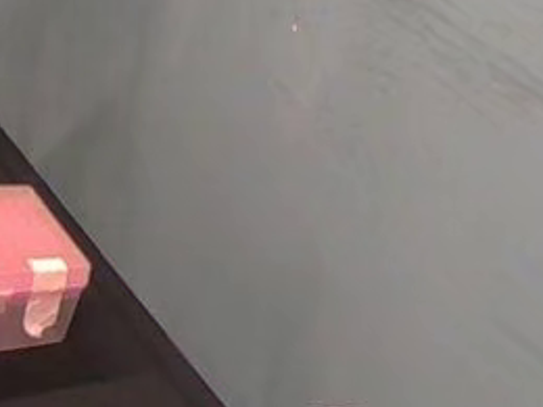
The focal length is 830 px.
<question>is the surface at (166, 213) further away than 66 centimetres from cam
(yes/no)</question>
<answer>yes</answer>
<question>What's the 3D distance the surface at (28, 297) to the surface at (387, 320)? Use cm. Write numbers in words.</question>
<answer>forty-eight centimetres</answer>
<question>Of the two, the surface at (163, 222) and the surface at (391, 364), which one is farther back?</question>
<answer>the surface at (163, 222)</answer>
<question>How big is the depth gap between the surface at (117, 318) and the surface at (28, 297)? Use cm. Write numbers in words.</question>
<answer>seven centimetres</answer>
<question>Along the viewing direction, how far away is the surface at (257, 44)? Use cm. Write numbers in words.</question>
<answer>ninety-four centimetres</answer>
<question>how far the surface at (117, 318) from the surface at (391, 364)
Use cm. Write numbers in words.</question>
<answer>forty centimetres</answer>
